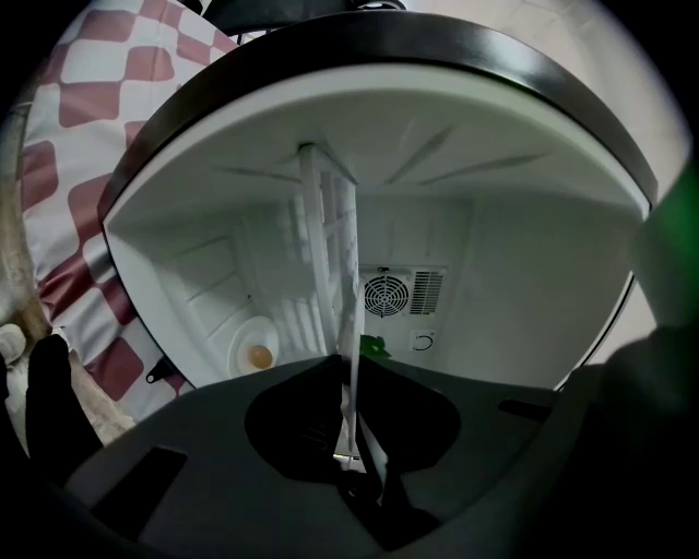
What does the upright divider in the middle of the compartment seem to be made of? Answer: White plastic
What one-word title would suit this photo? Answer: Cooler
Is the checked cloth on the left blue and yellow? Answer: No, it's reddish and white.
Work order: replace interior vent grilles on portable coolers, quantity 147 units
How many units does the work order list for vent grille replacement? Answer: The work order lists 147 units.
How far is the white plate at (240,355) from where the picture was taken? I need it in centimetres. Answer: The depth is 24.6 centimetres.
